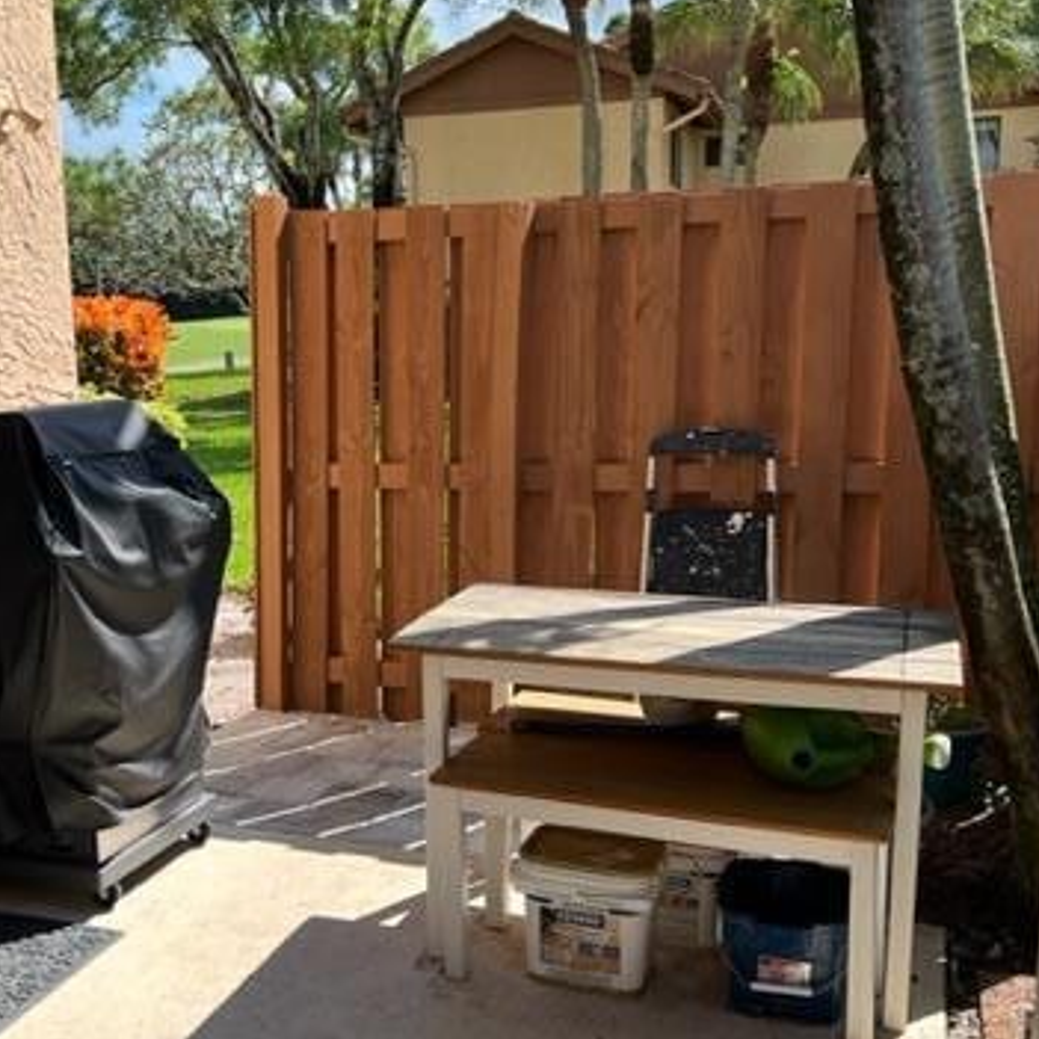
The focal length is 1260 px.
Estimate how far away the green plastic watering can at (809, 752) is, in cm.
293.0
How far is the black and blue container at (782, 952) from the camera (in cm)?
288.7
